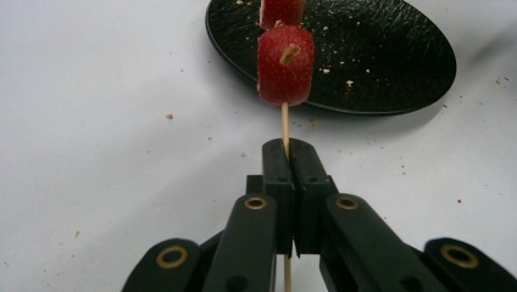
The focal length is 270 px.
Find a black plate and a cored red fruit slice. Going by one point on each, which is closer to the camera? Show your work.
Black plate: at (384, 50), depth ≈ 23.1 cm
Cored red fruit slice: at (285, 44), depth ≈ 8.2 cm
Compare the depths: 8.2 < 23.1
Answer: cored red fruit slice
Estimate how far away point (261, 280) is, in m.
0.048
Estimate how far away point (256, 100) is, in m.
0.192
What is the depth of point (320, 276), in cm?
12.7
